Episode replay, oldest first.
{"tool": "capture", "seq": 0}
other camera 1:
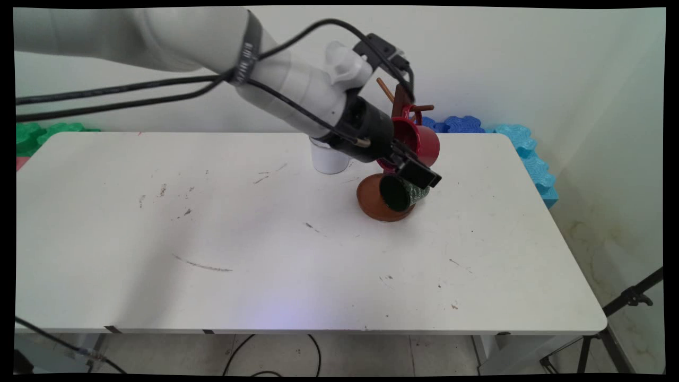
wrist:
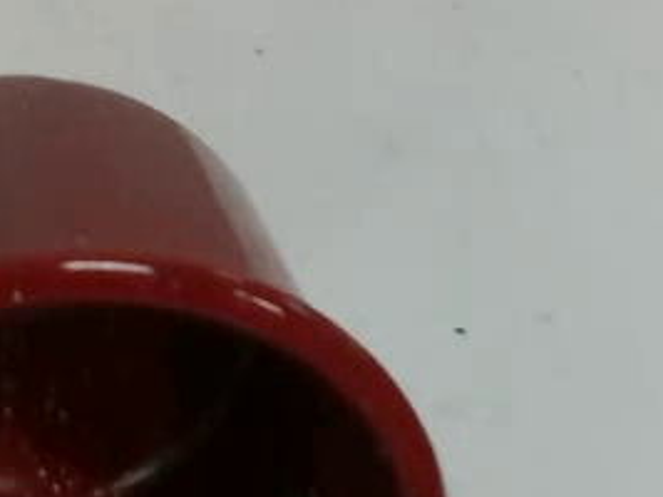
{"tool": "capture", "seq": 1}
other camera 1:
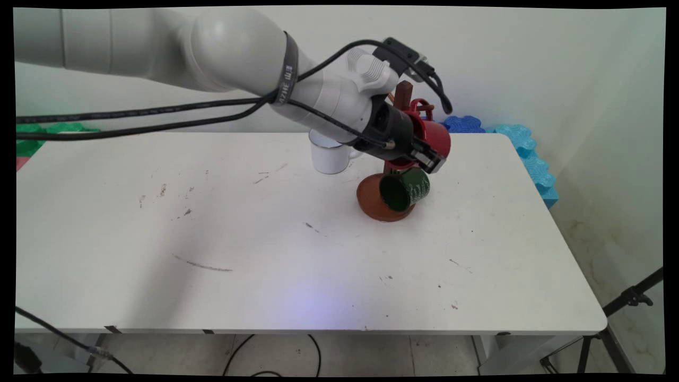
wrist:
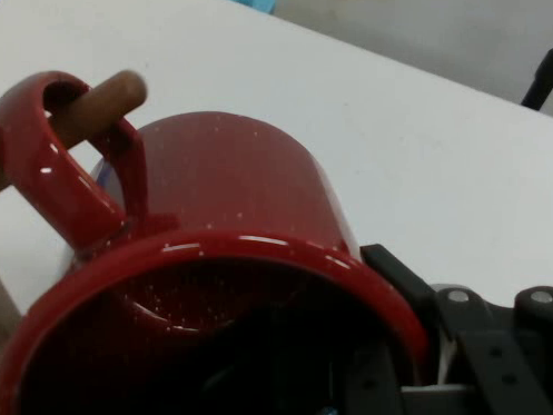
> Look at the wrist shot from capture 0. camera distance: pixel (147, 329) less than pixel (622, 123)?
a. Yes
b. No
a. Yes
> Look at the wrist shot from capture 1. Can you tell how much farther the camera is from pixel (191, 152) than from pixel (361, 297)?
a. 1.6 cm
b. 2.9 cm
b. 2.9 cm
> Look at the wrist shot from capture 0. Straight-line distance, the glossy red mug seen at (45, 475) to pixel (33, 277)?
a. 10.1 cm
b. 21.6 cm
a. 10.1 cm
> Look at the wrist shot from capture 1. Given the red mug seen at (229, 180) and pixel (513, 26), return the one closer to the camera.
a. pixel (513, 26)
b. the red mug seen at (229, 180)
b. the red mug seen at (229, 180)
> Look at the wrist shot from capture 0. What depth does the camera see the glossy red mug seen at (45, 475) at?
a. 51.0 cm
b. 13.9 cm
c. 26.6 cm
c. 26.6 cm
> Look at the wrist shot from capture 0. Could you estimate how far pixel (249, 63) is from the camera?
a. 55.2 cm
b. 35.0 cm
a. 55.2 cm
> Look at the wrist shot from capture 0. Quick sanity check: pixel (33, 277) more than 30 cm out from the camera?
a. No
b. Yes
a. No
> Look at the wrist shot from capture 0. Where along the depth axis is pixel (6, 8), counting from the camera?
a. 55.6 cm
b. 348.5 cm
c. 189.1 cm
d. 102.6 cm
a. 55.6 cm
